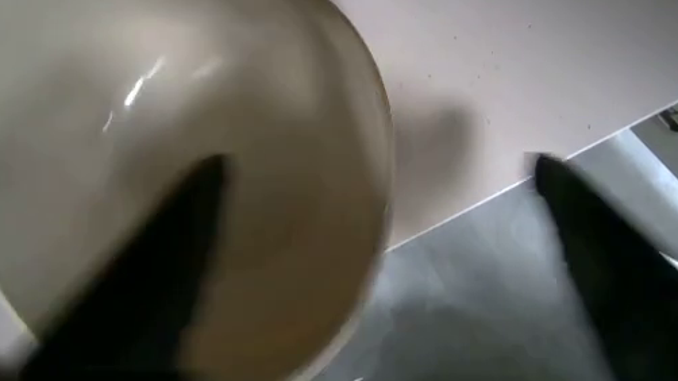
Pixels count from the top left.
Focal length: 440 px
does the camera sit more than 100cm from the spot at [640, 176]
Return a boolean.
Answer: false
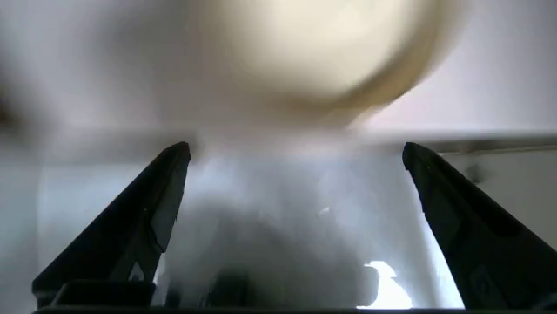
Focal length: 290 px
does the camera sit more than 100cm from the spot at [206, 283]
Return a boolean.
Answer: false
